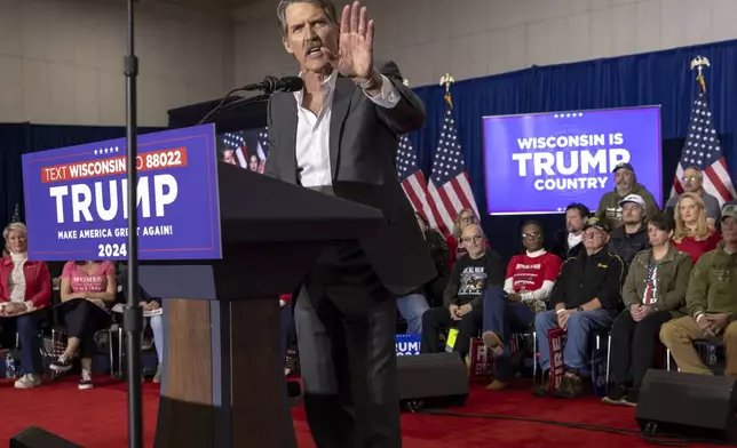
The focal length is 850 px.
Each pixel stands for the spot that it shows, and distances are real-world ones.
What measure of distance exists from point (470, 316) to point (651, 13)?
12.4 feet

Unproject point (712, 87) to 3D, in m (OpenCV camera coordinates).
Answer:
(2.98, -1.19, 7.39)

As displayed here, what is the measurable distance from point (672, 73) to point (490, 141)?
1733 millimetres

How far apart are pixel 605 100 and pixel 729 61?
119 centimetres

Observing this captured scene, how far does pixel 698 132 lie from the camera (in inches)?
287

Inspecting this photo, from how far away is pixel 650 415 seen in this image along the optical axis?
12.8 ft

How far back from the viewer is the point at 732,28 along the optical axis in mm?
7430

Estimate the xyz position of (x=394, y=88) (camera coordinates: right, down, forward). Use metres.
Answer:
(0.06, -0.30, 1.89)

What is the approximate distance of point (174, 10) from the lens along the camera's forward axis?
11.7 m

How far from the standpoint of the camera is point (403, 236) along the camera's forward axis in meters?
2.00

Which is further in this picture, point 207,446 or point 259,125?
point 259,125

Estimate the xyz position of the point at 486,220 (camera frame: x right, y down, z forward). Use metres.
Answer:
(1.25, -0.04, 9.00)

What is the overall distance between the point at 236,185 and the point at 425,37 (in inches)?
340

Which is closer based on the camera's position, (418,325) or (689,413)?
(689,413)

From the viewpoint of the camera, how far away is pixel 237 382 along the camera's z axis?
1774 mm

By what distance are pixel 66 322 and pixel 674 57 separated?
5.74 metres

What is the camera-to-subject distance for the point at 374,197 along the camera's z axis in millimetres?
1966

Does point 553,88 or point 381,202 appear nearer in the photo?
point 381,202

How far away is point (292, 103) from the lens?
2047mm

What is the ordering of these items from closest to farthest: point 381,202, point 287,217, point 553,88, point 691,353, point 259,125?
point 287,217
point 381,202
point 691,353
point 553,88
point 259,125

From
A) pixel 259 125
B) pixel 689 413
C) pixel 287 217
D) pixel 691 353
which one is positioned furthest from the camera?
pixel 259 125

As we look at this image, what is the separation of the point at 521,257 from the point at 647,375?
2622mm

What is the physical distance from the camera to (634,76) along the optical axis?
313 inches
